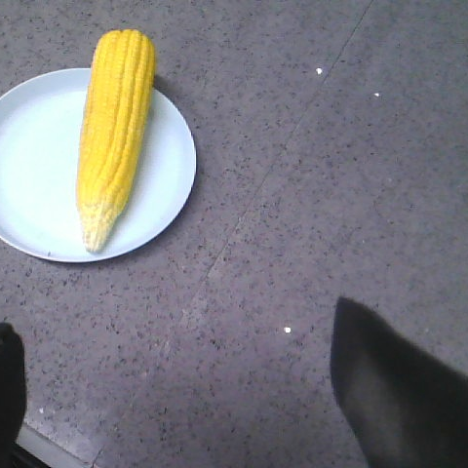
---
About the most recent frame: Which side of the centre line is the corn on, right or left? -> Left
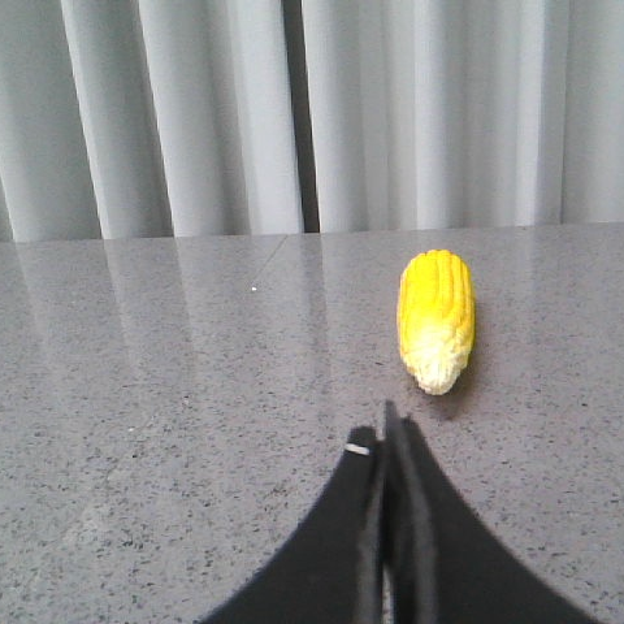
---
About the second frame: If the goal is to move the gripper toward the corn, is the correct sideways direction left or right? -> Right
